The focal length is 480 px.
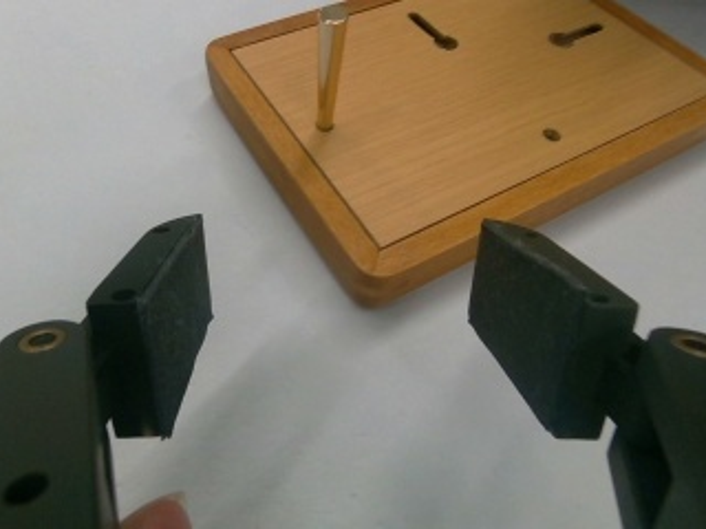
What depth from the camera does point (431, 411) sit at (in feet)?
0.440

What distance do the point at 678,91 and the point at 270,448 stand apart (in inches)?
7.62

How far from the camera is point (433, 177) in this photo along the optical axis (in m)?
0.154

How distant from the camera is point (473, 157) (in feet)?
0.526

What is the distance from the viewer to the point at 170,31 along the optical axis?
21.3 cm

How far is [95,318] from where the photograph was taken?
7.0cm

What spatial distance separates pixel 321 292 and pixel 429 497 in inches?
2.53

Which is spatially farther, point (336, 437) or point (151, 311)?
point (336, 437)

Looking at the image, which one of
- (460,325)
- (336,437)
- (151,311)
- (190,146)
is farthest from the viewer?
(190,146)

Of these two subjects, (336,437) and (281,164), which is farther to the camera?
(281,164)

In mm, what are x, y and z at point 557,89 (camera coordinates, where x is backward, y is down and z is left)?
(-183, -64, -74)

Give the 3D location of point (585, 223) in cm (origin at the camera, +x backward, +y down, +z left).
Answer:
(-17.8, -1.5, -8.2)

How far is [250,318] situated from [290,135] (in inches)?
2.45

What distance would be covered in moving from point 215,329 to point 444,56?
0.135m

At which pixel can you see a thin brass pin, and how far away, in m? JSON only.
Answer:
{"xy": [329, 67], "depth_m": 0.146}

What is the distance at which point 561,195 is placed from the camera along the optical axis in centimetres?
15.8

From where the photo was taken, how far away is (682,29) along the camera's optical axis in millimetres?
253

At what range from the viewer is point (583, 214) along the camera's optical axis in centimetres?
18.0
